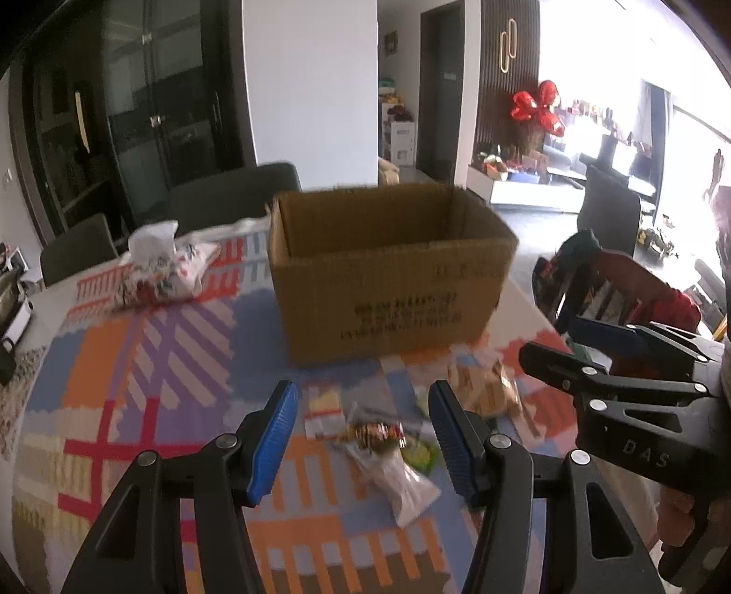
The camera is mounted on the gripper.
which of the red-gold sweet at x=385, y=444 and the floral tissue pack at x=159, y=270 does the camera see from farther away

The floral tissue pack.

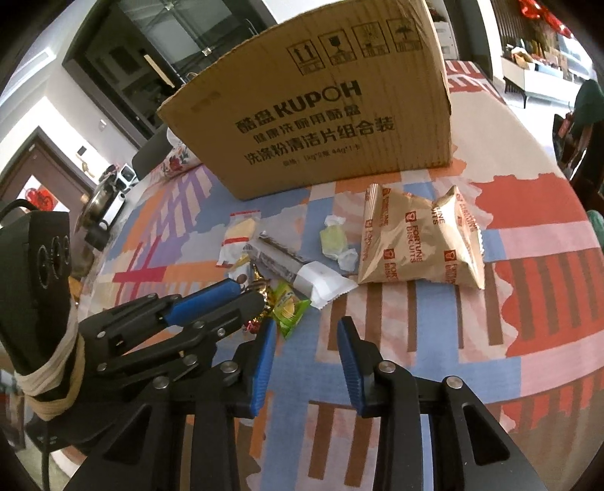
which of the long silver bar at x=298, y=270 and the gold biscuit bag at x=415, y=246 does the camera see from farther away

The long silver bar.

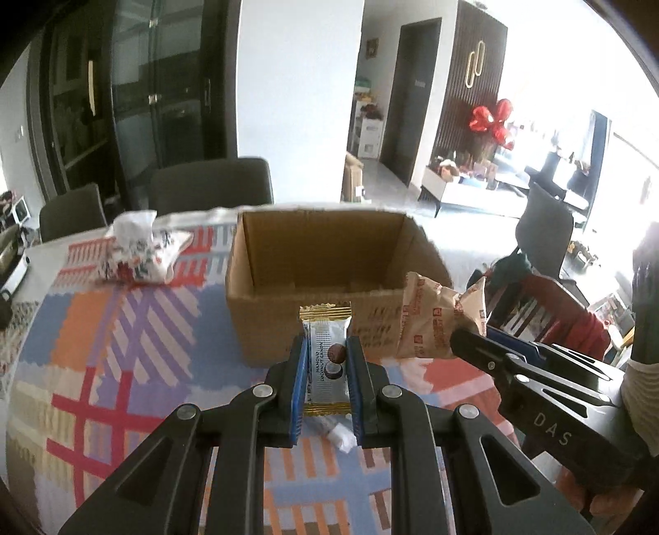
which of the spot at pixel x=451, y=252 and the small white-and-gold snack packet at x=328, y=362 does the camera see from farther away

The spot at pixel x=451, y=252.

